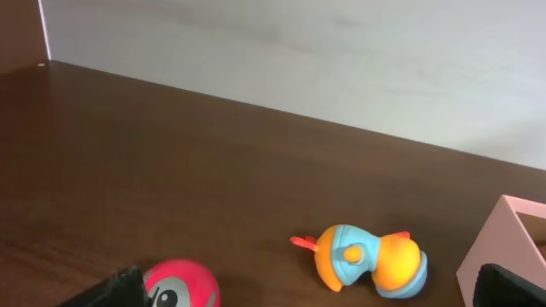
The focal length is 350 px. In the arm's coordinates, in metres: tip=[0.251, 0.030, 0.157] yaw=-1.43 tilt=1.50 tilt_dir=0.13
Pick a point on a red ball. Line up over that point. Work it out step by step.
Red ball: pixel (181, 302)
Where the gripper would land: below the image
Gap right in the image ≈ -0.059 m
Gap up in the image ≈ 0.073 m
Image right, in the arm's axes = (cos(yaw), sin(yaw)) = (cos(-1.43), sin(-1.43)) = (0.140, -0.990)
Image up, in the arm's axes = (-sin(yaw), cos(yaw)) = (0.990, 0.140)
Move = gap right * image right + gap up * image up = -0.059 * (0.140, -0.990) + 0.073 * (0.990, 0.140) = (0.064, 0.069) m
New position = tip + move = (0.251, 0.030) + (0.064, 0.069) = (0.315, 0.099) m
Length of the move = sqrt(0.064^2 + 0.069^2) = 0.094 m
Lined up to begin with (within 0.02 m)? 0.094 >= 0.02, so no
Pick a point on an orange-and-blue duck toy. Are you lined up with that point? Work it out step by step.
Orange-and-blue duck toy: pixel (362, 259)
Where the gripper would land: below the image
Gap right in the image ≈ 0.065 m
Gap up in the image ≈ 0.139 m
Image right, in the arm's axes = (cos(yaw), sin(yaw)) = (cos(-1.43), sin(-1.43)) = (0.140, -0.990)
Image up, in the arm's axes = (-sin(yaw), cos(yaw)) = (0.990, 0.140)
Move = gap right * image right + gap up * image up = 0.065 * (0.140, -0.990) + 0.139 * (0.990, 0.140) = (0.147, -0.045) m
New position = tip + move = (0.251, 0.030) + (0.147, -0.045) = (0.398, -0.015) m
Length of the move = sqrt(0.147^2 + (-0.045)^2) = 0.154 m
Lined up (within 0.02 m)? 0.154 >= 0.02, so no
